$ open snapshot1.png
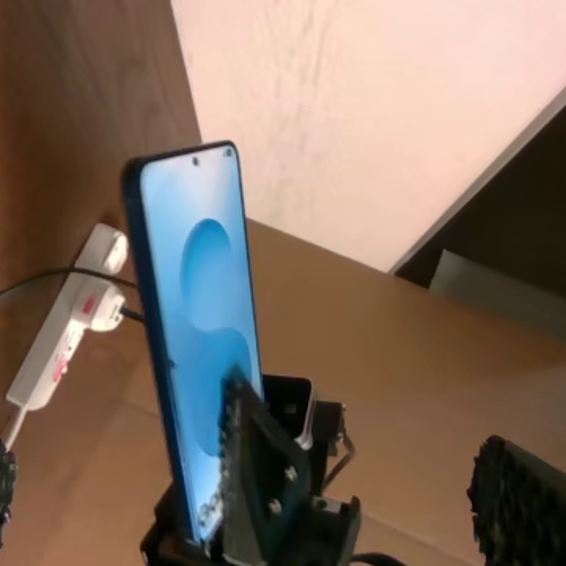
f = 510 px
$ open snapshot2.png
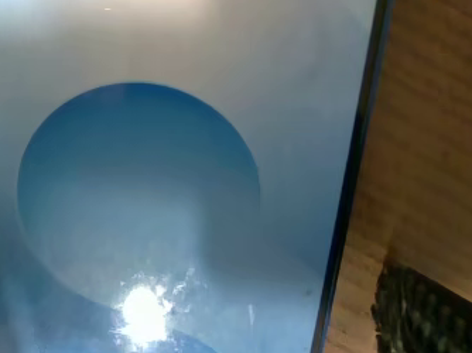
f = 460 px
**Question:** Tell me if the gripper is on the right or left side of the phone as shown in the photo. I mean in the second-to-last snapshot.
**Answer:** Right

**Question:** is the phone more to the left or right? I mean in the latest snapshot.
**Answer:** Left

